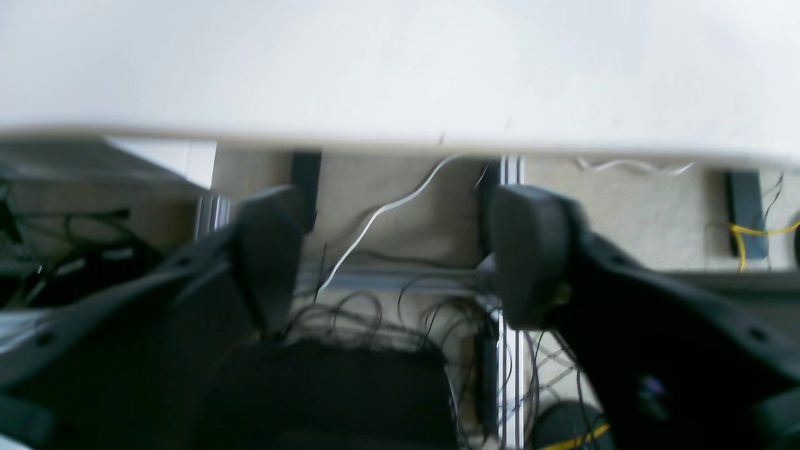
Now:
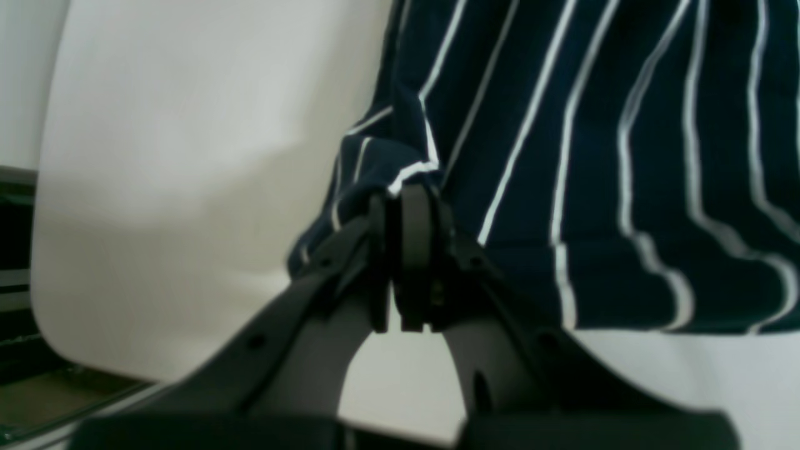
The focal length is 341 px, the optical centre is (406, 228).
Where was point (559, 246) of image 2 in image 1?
out of view
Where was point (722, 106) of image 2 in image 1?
out of view
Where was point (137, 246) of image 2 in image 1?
out of view
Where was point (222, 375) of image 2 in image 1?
on the gripper
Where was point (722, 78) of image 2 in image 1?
out of view
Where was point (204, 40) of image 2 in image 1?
out of view
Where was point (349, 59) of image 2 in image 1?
out of view
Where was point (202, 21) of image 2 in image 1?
out of view
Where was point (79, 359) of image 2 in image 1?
out of view
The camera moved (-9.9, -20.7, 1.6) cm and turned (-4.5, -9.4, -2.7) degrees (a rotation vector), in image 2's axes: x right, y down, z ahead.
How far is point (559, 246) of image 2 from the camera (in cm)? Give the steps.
In image 1: out of view, so can't triangulate
Depth ~ 16.7 cm
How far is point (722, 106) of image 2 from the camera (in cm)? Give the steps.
In image 1: out of view, so can't triangulate
Depth ~ 15.6 cm
